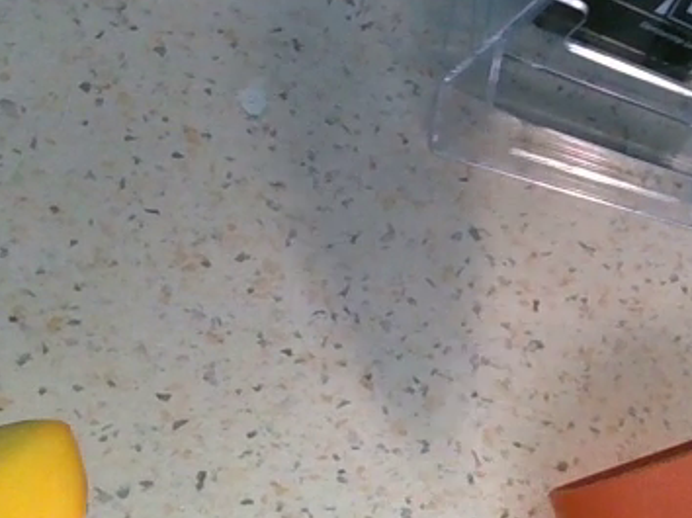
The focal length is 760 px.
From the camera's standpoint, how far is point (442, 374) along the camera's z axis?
215 millimetres

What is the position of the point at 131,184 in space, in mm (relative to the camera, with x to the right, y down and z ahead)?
(-51, -18, 190)

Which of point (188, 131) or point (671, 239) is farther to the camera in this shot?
point (671, 239)

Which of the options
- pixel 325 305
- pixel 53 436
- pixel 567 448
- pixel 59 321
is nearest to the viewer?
pixel 53 436

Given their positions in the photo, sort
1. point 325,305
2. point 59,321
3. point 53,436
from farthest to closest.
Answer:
1. point 325,305
2. point 59,321
3. point 53,436

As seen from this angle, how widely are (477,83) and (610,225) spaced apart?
0.209ft

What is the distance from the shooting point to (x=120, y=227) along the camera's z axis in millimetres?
189

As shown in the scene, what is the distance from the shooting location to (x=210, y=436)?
0.635 ft

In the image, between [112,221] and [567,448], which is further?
[567,448]

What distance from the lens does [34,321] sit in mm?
182

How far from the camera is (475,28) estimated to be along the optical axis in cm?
22.0

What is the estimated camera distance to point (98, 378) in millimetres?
186

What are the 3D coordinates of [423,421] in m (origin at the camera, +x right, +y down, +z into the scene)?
(0.022, 0.044, 0.212)

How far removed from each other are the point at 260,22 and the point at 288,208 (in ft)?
0.165

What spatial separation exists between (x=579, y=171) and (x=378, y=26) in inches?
3.09

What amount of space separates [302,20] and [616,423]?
0.154m

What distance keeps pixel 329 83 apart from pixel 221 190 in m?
0.042

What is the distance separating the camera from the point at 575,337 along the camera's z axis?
230 millimetres

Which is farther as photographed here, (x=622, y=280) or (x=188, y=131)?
(x=622, y=280)

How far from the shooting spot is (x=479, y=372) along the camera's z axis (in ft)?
0.718

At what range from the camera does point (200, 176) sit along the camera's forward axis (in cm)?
19.6

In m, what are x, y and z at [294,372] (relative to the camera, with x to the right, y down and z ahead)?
(-0.013, 0.028, 0.201)

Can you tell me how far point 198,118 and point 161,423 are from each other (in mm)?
74
